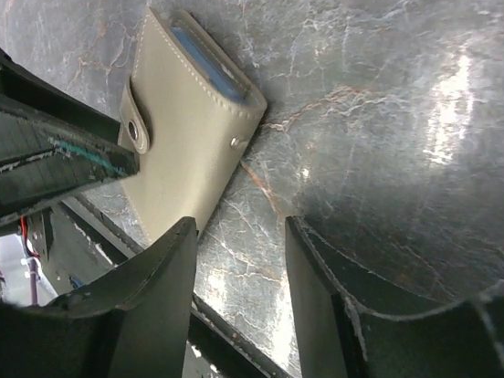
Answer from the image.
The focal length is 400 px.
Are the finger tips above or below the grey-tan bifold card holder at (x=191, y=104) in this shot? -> Below.
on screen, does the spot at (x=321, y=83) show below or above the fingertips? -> Above.
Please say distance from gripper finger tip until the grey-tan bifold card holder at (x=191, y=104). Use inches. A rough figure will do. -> Approx. 2 in.
